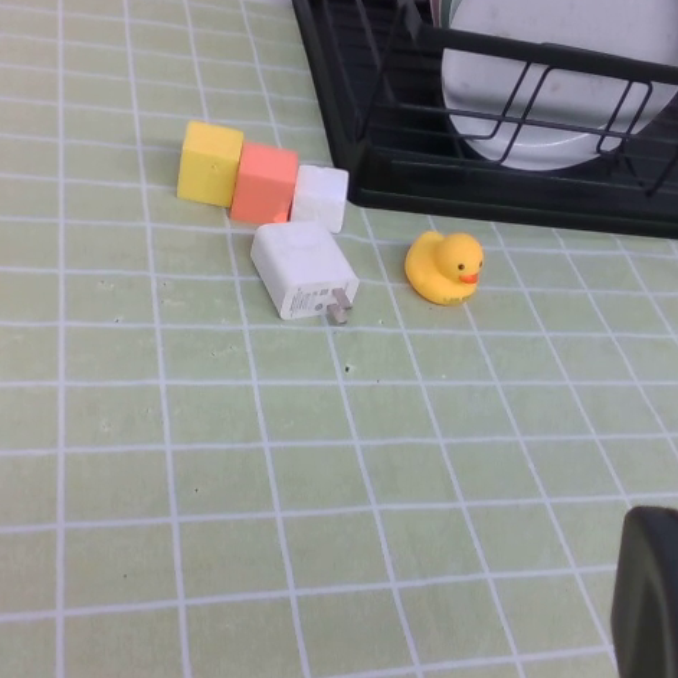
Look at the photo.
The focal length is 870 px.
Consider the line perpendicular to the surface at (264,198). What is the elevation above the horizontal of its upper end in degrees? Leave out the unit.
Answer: 4
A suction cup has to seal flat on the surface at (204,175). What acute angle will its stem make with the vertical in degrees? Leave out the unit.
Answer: 87
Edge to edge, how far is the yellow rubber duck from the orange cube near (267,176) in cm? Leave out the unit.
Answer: 7.7
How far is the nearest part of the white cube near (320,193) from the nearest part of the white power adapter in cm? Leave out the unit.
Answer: 2.7
